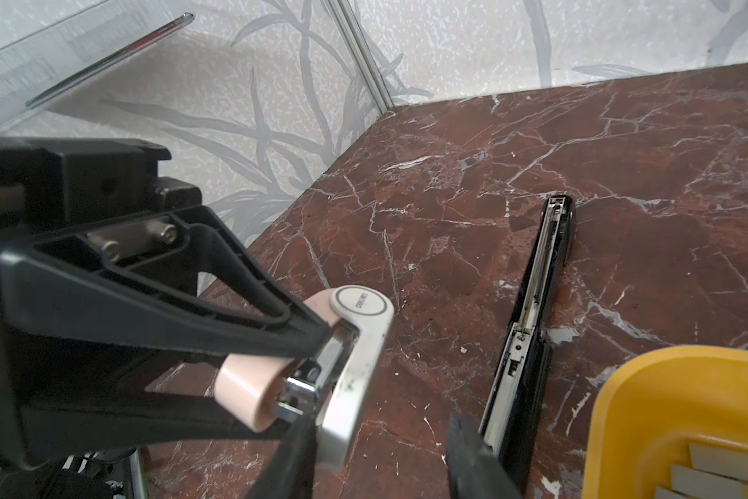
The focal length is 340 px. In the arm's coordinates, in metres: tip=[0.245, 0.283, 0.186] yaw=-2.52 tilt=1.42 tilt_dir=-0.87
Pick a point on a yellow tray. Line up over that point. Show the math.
Yellow tray: at (723, 407)
Where the gripper would land: (373, 429)
Error right in the picture ≈ 0.127 m
Error up in the picture ≈ 0.043 m
Picture right, in the arm's axes = (cos(yaw), sin(yaw)) = (cos(-2.52), sin(-2.52)) = (-0.813, -0.582)
Picture up, in the arm's axes = (-sin(yaw), cos(yaw)) = (0.582, -0.813)
Move = error right × picture right + error up × picture up = 0.127 × (-0.813, -0.582) + 0.043 × (0.582, -0.813) = (-0.078, -0.109) m
New position = tip + move = (0.245, 0.283) + (-0.078, -0.109) = (0.167, 0.174) m
Distance to move = √((-0.078)² + (-0.109)²) = 0.134 m
Lined up already (within 0.02 m)? 0.134 ≥ 0.02, so no
